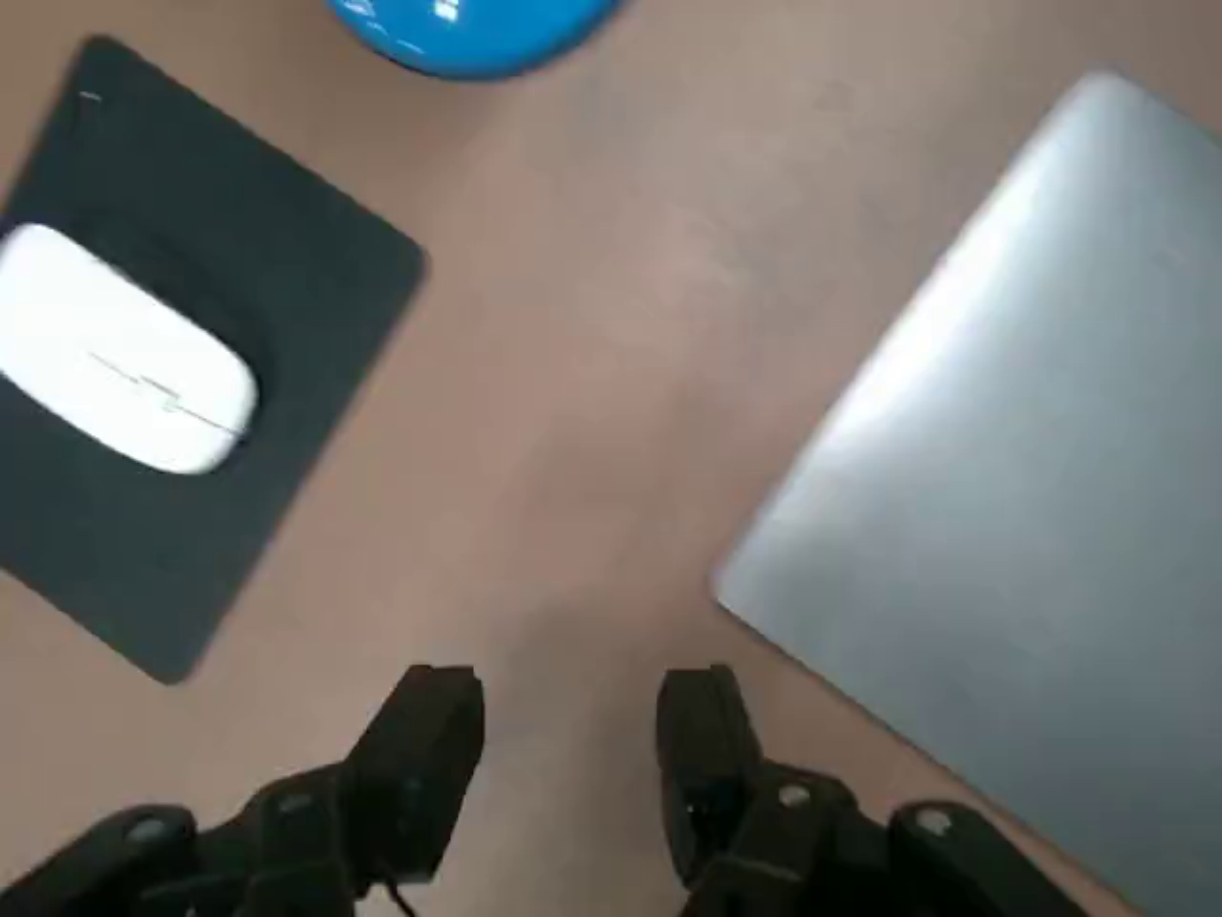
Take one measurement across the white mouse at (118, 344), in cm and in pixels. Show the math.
True size ~ 5.6 cm
Opposite edges: (65, 421), (151, 297)
Size in the image = sqrt((151 - 65)**2 + (421 - 297)**2) = 151 px
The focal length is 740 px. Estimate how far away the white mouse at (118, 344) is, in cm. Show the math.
Distance from the camera = focal length * true size / size in the image = 740 * 5.6 / 151 = 27.4 cm
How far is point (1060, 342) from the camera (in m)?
0.243
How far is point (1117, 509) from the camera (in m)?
0.246
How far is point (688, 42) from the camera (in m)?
0.248
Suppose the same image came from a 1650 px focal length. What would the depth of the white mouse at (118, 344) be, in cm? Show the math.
Distance from the camera = focal length * true size / size in the image = 1650 * 5.6 / 151 = 61.2 cm
